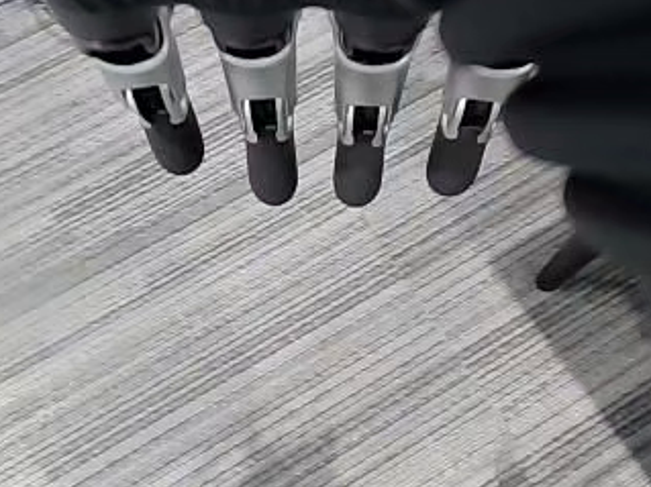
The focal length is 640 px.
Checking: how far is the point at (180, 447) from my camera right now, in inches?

22.2 inches.

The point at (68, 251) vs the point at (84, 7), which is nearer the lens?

The closer one is the point at (84, 7).

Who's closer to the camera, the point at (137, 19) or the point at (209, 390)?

The point at (137, 19).

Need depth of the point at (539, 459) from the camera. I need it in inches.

Maybe 21.6 inches.

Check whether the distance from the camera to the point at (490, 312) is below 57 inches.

Yes.

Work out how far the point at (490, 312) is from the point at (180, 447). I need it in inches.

It comes to 12.3 inches.

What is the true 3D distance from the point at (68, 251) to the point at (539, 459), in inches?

I'd say 19.1 inches.

